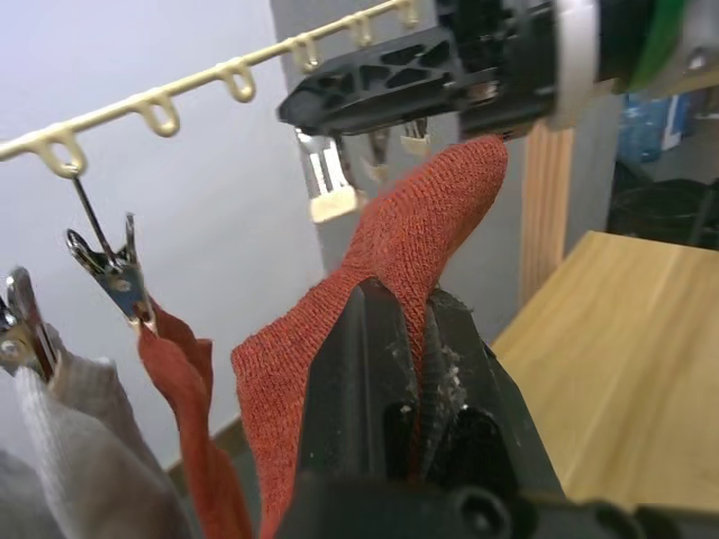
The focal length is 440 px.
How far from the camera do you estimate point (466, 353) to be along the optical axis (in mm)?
72

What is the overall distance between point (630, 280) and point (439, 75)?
41.0cm

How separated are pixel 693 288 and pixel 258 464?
1.558 feet

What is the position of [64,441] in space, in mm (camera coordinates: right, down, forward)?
(-104, 60, 154)

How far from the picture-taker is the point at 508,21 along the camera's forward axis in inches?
5.78

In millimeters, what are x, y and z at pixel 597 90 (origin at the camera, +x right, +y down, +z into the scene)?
(88, -67, 162)

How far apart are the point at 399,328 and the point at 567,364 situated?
37.0cm

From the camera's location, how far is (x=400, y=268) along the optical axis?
0.09 meters

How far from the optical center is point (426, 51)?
0.505 feet

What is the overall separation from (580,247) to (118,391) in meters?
0.53

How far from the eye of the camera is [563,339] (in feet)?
1.38

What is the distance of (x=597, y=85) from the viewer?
16.0cm

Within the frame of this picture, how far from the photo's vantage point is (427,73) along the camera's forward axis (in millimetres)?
153

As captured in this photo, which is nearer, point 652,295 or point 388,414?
point 388,414

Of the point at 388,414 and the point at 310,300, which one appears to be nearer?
the point at 388,414

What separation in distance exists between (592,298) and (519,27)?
0.38 meters

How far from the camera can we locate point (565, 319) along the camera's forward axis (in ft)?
1.45

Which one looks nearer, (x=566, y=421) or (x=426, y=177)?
(x=426, y=177)

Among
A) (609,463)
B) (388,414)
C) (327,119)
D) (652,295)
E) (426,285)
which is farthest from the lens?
(652,295)

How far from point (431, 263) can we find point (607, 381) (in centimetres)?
33.9

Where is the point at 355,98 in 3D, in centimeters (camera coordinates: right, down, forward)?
(-0.2, -6.2, 15.8)

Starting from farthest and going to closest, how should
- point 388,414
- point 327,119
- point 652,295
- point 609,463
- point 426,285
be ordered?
point 652,295 → point 609,463 → point 327,119 → point 426,285 → point 388,414

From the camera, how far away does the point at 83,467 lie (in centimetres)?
15.3
